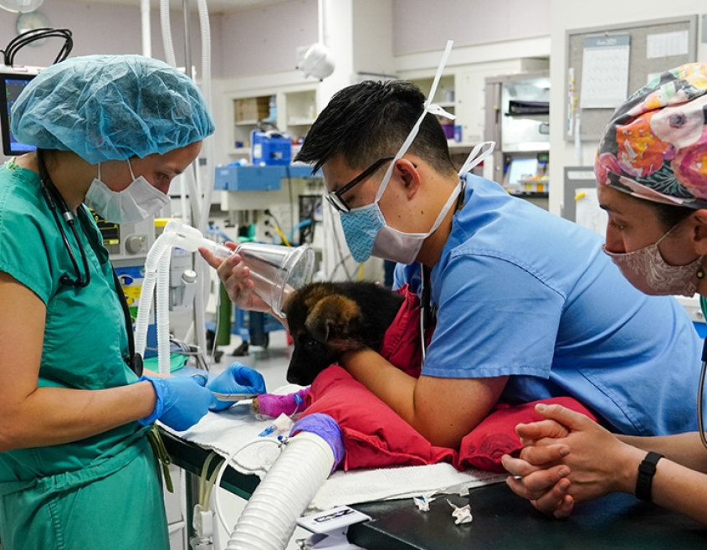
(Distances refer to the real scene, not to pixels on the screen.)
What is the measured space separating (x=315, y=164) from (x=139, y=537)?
81 centimetres

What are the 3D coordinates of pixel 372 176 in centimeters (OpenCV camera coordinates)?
(4, -20, 147)

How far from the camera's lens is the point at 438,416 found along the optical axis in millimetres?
1324

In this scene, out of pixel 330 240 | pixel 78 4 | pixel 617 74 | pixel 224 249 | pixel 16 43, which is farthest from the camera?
pixel 78 4

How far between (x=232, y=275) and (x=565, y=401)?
819mm

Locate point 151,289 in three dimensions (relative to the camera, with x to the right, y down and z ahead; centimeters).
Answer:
(-49, 3, 181)

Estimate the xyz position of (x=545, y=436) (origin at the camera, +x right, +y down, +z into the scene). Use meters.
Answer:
(0.30, 0.25, 1.15)

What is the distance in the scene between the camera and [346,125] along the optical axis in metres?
1.46

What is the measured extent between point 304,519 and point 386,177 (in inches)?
26.5

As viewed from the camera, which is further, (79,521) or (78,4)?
(78,4)

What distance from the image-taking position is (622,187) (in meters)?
1.07

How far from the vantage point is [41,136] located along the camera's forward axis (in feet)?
4.35

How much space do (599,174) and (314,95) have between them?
8.41 m

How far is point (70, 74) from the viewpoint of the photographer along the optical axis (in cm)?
134

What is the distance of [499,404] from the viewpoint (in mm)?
1371

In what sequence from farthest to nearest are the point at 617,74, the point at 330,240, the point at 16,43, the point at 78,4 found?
the point at 78,4 → the point at 330,240 → the point at 617,74 → the point at 16,43

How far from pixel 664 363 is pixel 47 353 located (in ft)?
3.57

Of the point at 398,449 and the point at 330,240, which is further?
the point at 330,240

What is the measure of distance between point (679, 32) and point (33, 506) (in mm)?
3303

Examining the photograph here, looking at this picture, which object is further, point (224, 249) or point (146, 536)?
point (224, 249)

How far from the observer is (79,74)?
134 centimetres

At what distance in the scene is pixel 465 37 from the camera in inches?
305

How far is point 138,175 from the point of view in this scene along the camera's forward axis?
4.68ft
